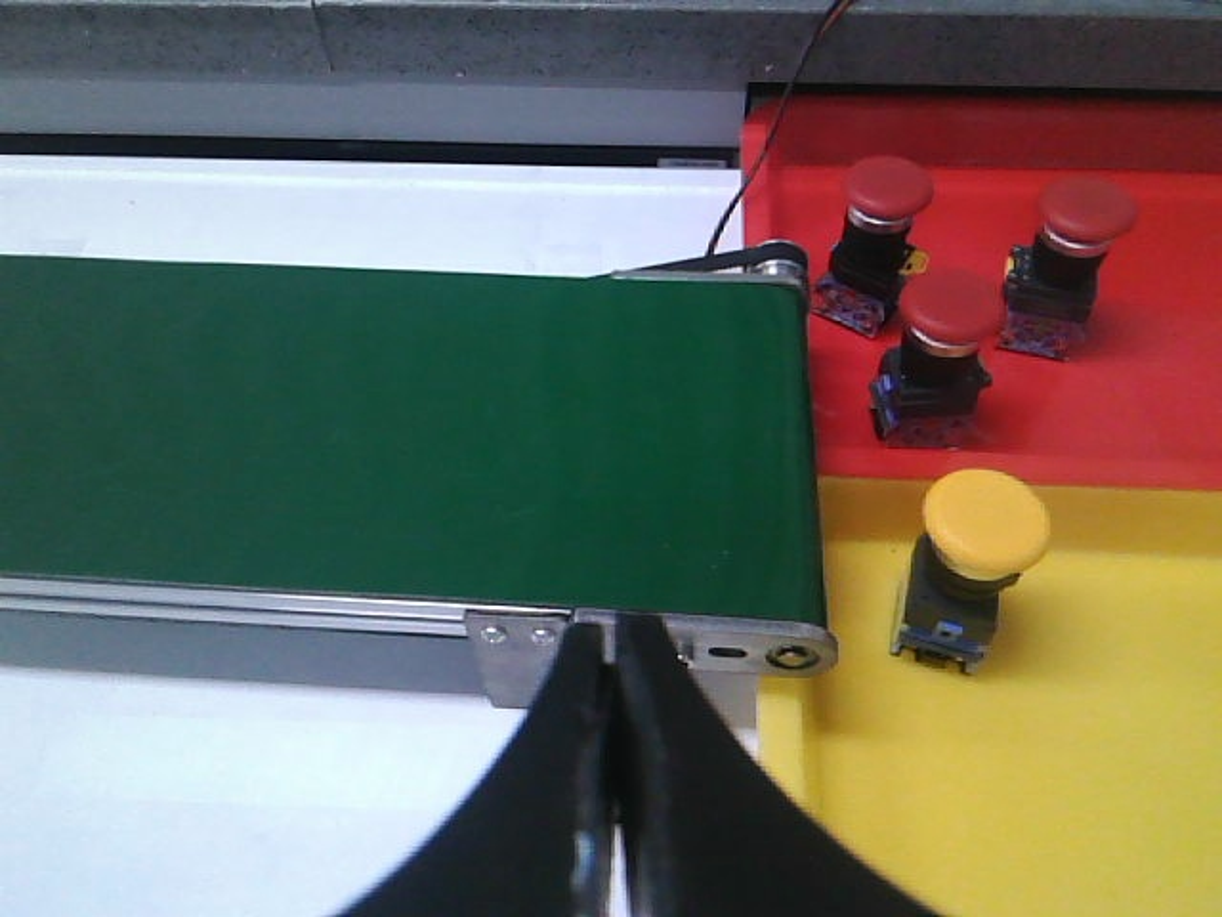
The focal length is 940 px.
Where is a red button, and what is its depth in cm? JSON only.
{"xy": [884, 186], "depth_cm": 39.6}
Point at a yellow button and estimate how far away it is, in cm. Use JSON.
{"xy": [986, 520], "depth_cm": 29.2}
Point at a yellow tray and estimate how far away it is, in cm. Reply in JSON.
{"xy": [1041, 784], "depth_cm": 31.6}
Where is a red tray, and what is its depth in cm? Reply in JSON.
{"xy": [1127, 415], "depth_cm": 40.9}
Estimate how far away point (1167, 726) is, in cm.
32.6
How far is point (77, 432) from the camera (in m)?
0.34
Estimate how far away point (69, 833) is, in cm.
32.1
